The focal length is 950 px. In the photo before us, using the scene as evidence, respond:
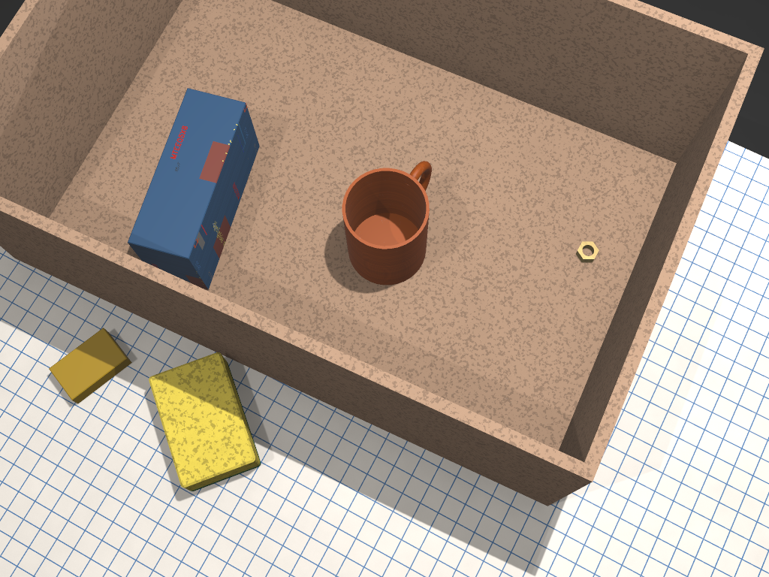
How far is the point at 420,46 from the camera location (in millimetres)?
1023

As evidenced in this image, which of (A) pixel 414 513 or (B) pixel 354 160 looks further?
(B) pixel 354 160

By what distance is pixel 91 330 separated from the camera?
0.965 meters

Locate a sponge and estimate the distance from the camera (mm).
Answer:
(204, 422), 894 mm

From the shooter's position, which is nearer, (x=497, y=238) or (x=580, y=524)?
(x=580, y=524)

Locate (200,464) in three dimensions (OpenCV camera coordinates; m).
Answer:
(-0.172, 0.164, 0.882)

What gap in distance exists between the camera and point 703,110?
902mm

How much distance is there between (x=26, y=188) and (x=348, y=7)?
0.384 m

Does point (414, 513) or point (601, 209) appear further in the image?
point (601, 209)

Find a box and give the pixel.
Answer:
(90,366)

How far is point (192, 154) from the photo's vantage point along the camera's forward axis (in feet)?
2.993

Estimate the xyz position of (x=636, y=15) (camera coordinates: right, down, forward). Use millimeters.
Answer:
(219, -237, 821)

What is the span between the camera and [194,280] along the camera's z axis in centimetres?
95.2

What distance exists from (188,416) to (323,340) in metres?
0.153

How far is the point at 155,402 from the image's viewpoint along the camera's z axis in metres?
0.902

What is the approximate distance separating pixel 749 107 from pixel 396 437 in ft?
3.827

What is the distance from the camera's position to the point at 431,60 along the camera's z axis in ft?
3.413

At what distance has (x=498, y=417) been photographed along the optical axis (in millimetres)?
929

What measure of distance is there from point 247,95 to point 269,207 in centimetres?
13.7
